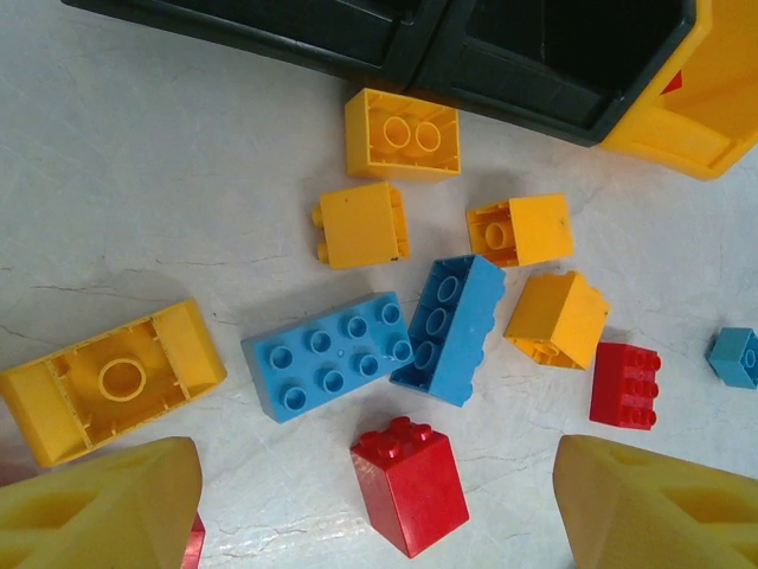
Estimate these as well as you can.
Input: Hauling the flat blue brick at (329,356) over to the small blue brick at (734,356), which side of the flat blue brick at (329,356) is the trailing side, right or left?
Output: Left
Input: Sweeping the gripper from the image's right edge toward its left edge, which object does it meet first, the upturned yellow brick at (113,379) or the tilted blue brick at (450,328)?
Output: The tilted blue brick
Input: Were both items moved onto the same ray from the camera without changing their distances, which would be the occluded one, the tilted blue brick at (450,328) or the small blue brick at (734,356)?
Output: The small blue brick
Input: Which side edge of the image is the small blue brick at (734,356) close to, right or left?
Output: Right
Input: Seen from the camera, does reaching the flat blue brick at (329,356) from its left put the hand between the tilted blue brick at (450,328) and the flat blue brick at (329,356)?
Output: No
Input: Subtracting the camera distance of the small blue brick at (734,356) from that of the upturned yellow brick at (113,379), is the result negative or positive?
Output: Negative
